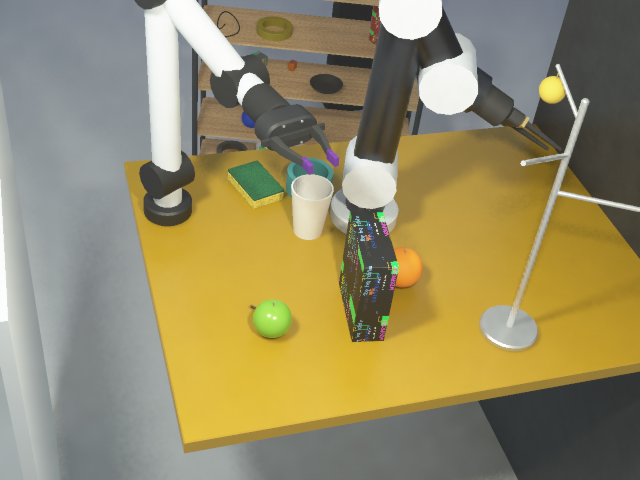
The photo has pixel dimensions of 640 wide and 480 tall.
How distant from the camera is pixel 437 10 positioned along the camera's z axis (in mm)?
1517

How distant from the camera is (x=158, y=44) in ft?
5.168

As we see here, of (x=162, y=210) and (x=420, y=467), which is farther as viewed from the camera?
(x=420, y=467)

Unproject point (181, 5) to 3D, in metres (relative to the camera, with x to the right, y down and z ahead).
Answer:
(-0.230, -0.390, 1.530)

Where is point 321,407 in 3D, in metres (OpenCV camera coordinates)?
(0.002, 0.277, 1.523)

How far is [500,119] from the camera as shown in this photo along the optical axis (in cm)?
168.6

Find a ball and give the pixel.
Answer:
(551, 90)

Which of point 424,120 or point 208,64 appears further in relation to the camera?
point 424,120

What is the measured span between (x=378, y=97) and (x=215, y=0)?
9.740ft

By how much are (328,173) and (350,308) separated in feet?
1.264

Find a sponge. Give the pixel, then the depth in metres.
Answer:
[255,184], 1.904 metres

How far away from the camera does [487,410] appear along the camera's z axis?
2.679m

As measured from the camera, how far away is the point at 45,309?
284.3 centimetres

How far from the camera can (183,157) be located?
1.779 metres

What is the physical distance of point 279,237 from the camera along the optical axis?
1.828 m

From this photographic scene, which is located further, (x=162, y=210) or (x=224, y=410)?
(x=162, y=210)

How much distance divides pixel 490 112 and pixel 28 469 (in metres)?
0.991

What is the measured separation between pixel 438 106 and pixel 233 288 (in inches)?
19.78

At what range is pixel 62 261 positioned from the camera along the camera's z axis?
3006 millimetres
